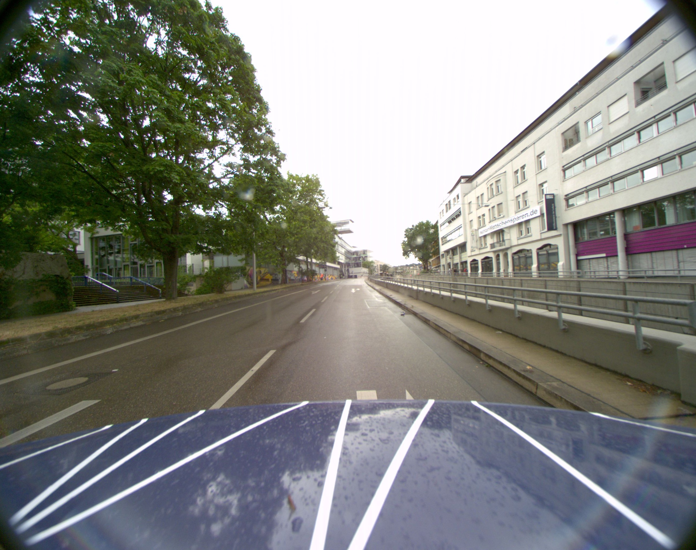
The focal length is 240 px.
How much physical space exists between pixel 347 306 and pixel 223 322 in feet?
19.3

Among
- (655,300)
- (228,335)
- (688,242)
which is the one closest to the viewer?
(228,335)

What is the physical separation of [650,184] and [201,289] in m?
40.0

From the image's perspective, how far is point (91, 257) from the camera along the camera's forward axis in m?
35.3

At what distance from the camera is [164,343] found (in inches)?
262

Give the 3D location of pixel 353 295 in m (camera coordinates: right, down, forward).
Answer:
(0.28, 1.34, 18.19)

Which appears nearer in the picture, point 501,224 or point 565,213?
point 565,213

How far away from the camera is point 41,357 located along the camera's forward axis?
588 cm

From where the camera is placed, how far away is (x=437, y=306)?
917cm

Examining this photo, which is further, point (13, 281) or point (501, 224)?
point (501, 224)

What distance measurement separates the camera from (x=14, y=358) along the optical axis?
5.48m

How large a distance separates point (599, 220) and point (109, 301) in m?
44.7

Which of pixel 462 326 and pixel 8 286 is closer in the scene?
pixel 462 326

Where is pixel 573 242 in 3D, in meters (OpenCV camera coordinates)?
(23.02, -3.61, 25.06)

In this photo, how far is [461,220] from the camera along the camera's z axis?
47.2 m

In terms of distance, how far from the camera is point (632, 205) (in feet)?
63.4

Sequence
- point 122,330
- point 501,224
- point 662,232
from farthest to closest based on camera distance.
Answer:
point 501,224 → point 662,232 → point 122,330

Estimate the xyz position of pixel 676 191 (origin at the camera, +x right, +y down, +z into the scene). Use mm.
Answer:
(22476, -5956, 16812)

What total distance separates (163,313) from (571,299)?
19548 mm

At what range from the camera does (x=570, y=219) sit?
2482 cm

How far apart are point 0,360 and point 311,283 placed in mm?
32333

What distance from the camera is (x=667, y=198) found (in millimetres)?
17776

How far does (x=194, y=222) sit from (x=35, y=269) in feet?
27.2
